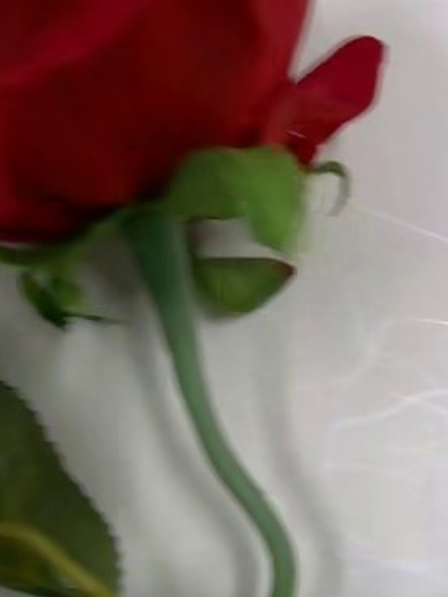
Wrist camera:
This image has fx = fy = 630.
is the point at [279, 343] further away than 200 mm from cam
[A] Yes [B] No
B

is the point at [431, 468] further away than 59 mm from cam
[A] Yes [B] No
A

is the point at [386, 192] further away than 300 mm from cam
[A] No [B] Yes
A

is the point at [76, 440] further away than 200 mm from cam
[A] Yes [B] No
B

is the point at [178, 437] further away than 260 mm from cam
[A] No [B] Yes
A

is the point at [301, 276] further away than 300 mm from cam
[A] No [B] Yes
A

